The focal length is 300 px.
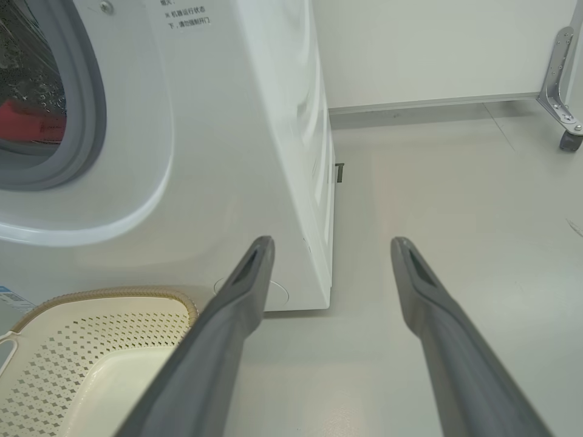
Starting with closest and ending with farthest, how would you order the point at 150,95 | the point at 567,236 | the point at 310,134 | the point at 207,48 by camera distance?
1. the point at 207,48
2. the point at 150,95
3. the point at 310,134
4. the point at 567,236

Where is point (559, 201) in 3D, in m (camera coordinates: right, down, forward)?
(0.521, -0.033, 0.530)

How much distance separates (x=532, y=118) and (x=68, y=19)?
949mm

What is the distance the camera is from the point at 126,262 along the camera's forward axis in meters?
0.394

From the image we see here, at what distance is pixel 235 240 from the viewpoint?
1.121 ft

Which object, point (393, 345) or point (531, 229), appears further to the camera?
point (531, 229)

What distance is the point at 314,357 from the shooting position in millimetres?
432

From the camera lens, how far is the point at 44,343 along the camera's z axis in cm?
43.5

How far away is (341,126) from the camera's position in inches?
34.19

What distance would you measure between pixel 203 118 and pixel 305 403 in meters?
0.366

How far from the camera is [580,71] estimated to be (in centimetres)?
83.7

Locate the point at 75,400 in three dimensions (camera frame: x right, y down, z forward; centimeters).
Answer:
(-31.8, 26.8, 45.7)

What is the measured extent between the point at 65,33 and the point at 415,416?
0.506m

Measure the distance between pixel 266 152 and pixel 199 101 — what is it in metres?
0.062

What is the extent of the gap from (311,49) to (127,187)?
12.86 inches

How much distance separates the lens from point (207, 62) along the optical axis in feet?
0.671

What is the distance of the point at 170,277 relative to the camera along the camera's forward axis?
41.2 centimetres

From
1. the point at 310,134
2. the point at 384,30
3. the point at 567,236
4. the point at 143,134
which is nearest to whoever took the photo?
the point at 143,134

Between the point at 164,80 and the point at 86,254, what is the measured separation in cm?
27.6

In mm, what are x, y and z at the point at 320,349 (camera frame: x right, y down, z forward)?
(43, 192, 437)

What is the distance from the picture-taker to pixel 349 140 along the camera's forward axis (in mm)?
811

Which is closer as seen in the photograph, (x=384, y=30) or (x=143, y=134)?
(x=143, y=134)

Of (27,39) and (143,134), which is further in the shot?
(27,39)
